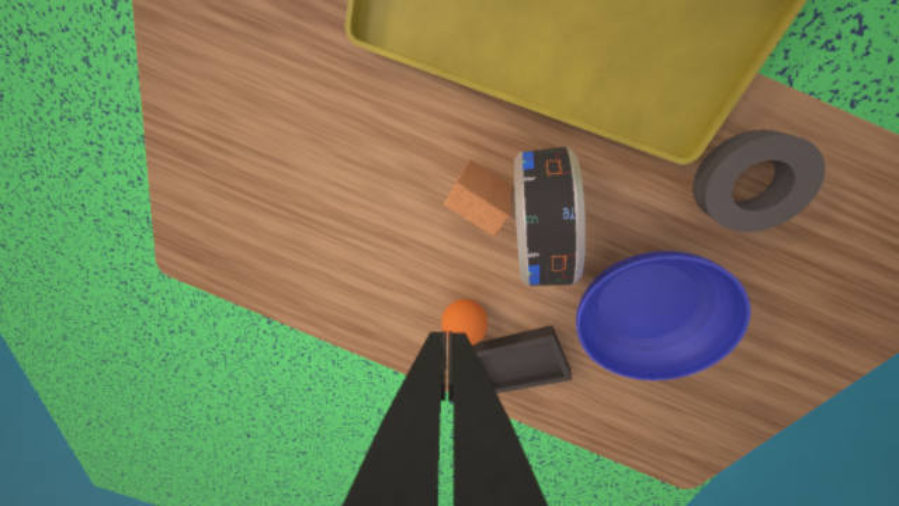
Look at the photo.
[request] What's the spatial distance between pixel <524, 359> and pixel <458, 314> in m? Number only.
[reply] 0.090
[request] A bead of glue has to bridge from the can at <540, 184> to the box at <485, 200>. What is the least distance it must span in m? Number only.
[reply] 0.004
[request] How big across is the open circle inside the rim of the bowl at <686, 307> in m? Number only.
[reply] 0.109
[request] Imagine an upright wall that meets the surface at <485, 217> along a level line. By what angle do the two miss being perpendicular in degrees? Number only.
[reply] 0
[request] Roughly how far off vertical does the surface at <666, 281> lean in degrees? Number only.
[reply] 90
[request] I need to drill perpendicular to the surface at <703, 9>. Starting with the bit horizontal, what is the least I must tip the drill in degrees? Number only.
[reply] 90
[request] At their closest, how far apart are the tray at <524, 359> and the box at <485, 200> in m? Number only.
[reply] 0.122
